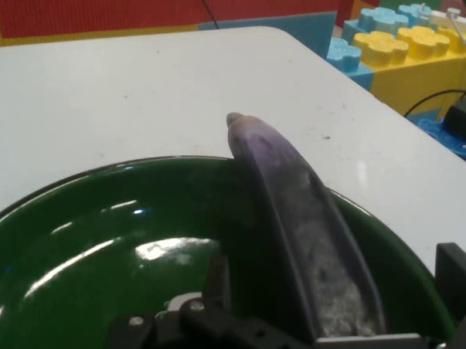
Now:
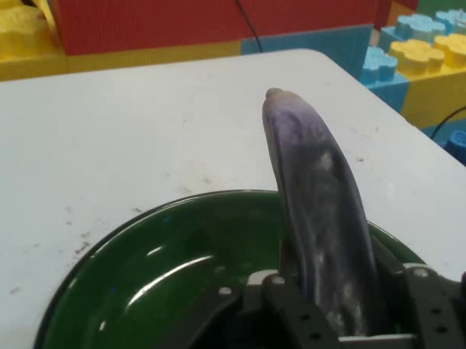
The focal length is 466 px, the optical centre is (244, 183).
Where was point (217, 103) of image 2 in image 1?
[167, 79]
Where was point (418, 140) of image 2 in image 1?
[388, 117]
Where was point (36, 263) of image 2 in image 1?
out of view
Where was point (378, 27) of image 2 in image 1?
[341, 21]
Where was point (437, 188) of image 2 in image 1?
[411, 167]
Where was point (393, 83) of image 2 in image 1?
[357, 73]
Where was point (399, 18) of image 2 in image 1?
[362, 11]
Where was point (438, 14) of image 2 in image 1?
[401, 7]
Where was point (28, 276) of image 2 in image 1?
out of view
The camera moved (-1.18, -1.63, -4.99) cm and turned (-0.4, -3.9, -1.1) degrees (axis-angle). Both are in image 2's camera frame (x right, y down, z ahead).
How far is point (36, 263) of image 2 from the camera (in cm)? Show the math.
In image 1: out of view, so can't triangulate
Depth: about 30.2 cm
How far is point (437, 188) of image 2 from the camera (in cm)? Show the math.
In image 1: (411, 167)
Lens distortion: small
With the camera's turn undone = (411, 167) rotated by (0.4, 3.9, 1.1) degrees = (448, 167)
Parallax in y = 167 - 188 = -21 px
Pixels from centre = 167 - 183 = -16 px
Depth = (focal length * move down - pixels from centre * move ahead) / parallax = (466 * (-1.63) - (-16) * (-4.99)) / (-21) = (-759.58 - 79.84) / (-21) = -839.42 / (-21) = 40.0 cm
